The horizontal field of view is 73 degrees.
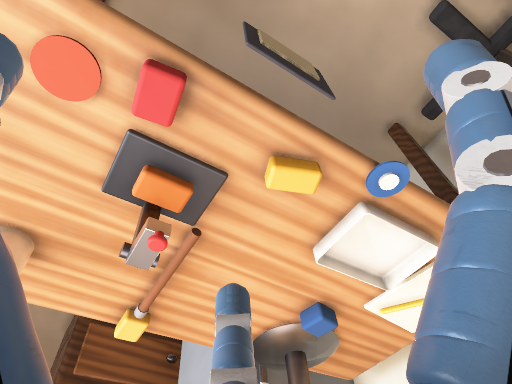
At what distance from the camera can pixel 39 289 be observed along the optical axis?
76.8cm

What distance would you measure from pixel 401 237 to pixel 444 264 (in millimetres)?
735

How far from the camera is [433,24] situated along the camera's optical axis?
1165mm

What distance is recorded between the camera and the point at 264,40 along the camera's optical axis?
0.417 metres

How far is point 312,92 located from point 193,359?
1.158 meters

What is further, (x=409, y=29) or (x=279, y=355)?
(x=409, y=29)

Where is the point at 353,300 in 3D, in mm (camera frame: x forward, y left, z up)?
(878, -247, -275)

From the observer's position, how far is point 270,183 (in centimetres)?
57.9

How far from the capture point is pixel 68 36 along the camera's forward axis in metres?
0.456

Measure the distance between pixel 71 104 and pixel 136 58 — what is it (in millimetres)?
126

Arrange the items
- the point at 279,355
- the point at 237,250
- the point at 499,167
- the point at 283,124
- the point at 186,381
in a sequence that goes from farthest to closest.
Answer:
the point at 186,381 → the point at 279,355 → the point at 237,250 → the point at 283,124 → the point at 499,167

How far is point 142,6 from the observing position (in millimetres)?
1073

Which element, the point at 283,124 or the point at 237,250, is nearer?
the point at 283,124

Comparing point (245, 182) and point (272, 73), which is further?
point (272, 73)

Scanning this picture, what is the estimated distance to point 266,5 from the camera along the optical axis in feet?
3.593

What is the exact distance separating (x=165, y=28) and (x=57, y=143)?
724mm

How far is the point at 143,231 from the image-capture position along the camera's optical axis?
47.2 centimetres

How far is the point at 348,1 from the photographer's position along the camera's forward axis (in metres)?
1.104

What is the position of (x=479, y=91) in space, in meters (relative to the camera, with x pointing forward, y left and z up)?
(0.086, -0.056, 0.025)

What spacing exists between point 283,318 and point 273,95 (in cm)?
78.4

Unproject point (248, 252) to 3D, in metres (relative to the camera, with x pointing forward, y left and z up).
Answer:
(0.740, 0.016, -0.129)

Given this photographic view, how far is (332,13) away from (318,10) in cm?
4.8

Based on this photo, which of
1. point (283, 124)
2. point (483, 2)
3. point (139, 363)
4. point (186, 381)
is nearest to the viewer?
point (283, 124)
